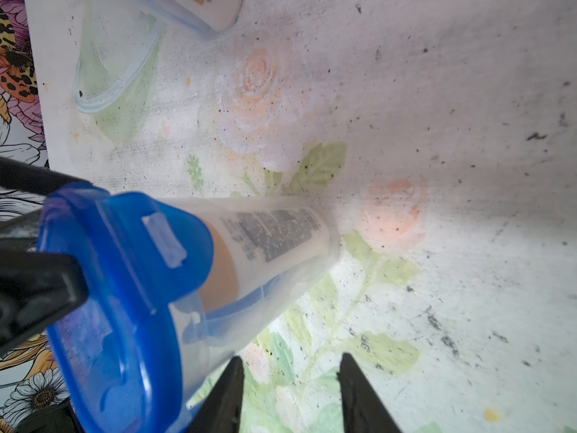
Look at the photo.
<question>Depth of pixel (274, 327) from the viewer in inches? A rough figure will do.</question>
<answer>9 inches.</answer>
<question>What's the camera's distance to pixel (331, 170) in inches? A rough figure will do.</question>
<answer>7 inches.</answer>
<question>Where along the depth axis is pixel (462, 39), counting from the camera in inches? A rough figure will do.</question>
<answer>6 inches.</answer>
